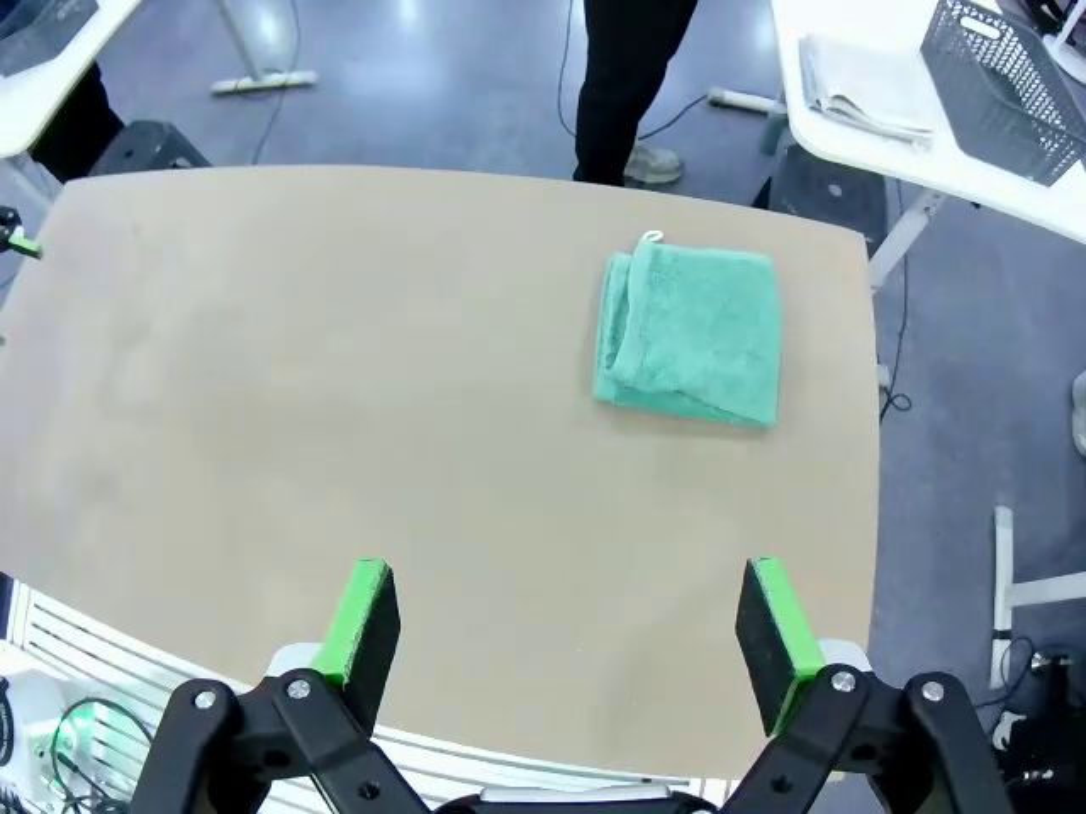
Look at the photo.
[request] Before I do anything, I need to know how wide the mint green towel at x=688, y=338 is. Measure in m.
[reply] 0.179
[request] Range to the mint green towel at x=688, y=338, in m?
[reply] 0.563
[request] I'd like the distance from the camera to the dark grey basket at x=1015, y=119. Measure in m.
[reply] 0.588
